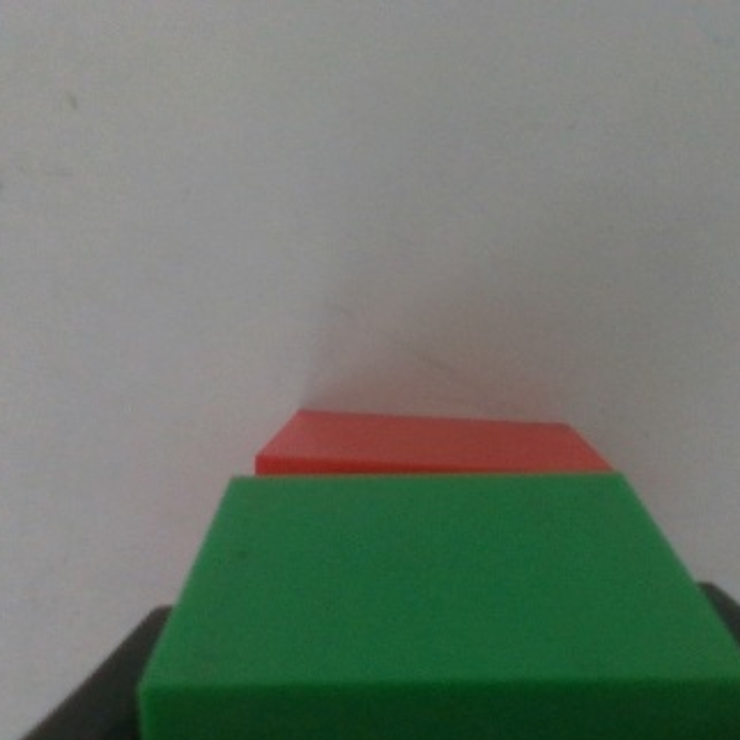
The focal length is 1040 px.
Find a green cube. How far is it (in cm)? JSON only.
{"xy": [449, 644], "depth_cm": 9.0}
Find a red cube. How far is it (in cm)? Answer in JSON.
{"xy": [435, 444], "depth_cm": 17.2}
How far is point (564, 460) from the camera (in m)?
0.17
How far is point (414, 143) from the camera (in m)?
0.18
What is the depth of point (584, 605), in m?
0.10
